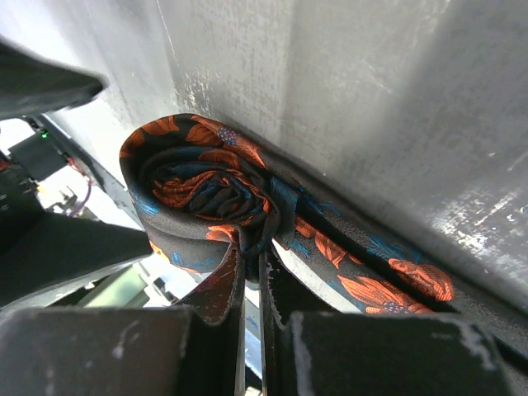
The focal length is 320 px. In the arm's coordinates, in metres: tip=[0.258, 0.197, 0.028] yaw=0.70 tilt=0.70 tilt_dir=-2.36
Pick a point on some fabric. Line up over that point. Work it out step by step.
Fabric: at (208, 190)
Going straight down, the gripper lands at: (283, 216)
Error right in the picture ≈ -0.023 m
Error up in the picture ≈ 0.024 m
Picture right, in the arm's axes = (cos(yaw), sin(yaw)) = (cos(0.70), sin(0.70)) = (0.765, 0.644)
Picture up, in the arm's axes = (-sin(yaw), cos(yaw)) = (-0.644, 0.765)
Move = error right × picture right + error up × picture up = -0.023 × (0.765, 0.644) + 0.024 × (-0.644, 0.765) = (-0.033, 0.004) m
Target = tip + move = (0.258, 0.197) + (-0.033, 0.004) = (0.225, 0.201) m
Distance to move = √((-0.033)² + 0.004²) = 0.033 m
Lined up to begin with (within 0.02 m)? 0.033 ≥ 0.02, so no
